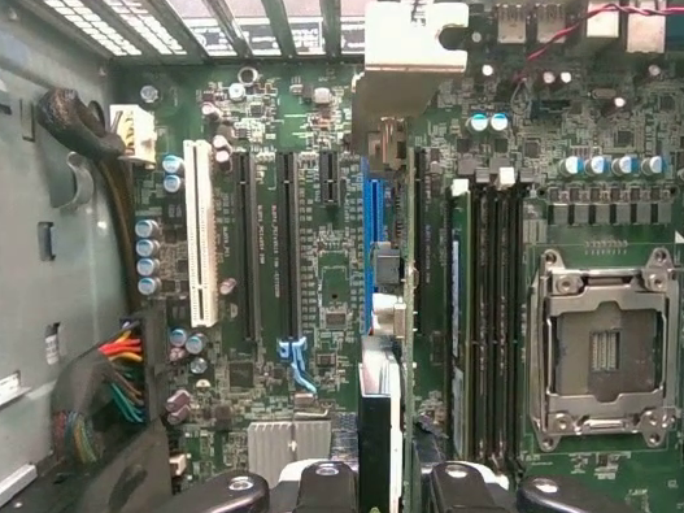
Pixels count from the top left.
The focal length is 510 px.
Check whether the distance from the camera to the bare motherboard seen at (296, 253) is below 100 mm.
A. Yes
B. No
B. No

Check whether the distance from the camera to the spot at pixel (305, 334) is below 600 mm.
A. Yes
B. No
A. Yes

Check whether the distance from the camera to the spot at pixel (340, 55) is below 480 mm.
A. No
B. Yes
B. Yes

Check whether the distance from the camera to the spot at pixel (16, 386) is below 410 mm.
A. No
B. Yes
B. Yes

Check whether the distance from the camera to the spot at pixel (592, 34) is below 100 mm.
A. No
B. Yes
A. No

